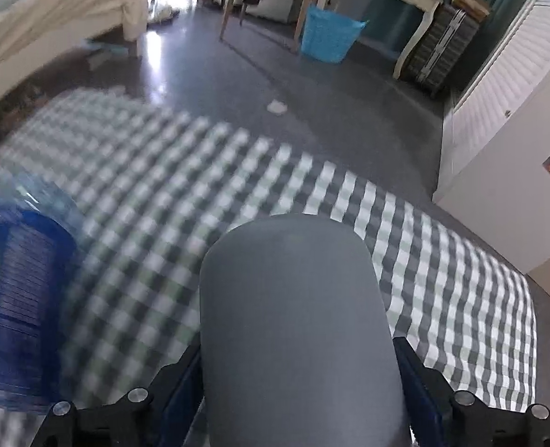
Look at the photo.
<question>How far into the scene is the spot at (239, 364), counting from the camera, in cm?</question>
<answer>7.5</answer>
<question>Out of the spot at (143, 270) and the spot at (495, 318), which is closer in?</question>
<answer>spot at (143, 270)</answer>
<question>Let me know the depth of the spot at (444, 302). In cm, please.</question>
<answer>18.2</answer>
<question>Along the viewing direction, how far away is the spot at (402, 160), in cm?</question>
<answer>118.0</answer>
